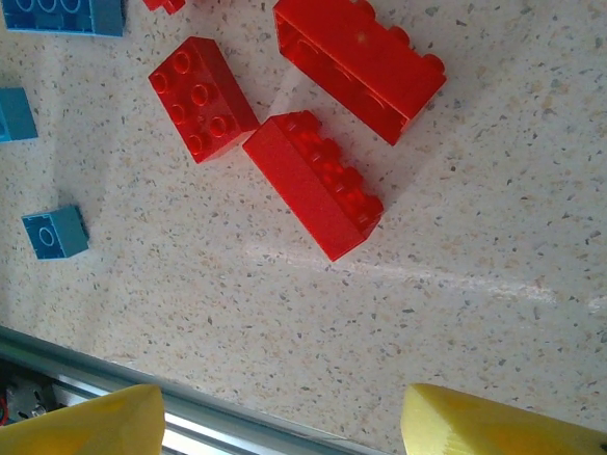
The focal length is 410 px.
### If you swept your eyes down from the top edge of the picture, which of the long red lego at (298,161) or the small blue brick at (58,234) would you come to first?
the long red lego

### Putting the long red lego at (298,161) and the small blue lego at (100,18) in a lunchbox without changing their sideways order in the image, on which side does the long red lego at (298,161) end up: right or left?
right

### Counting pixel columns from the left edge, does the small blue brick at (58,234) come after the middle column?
no

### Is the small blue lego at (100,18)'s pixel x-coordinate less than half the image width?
yes

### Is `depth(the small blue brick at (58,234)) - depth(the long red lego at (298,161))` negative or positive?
positive

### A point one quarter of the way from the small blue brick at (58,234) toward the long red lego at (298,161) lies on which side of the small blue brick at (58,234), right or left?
right

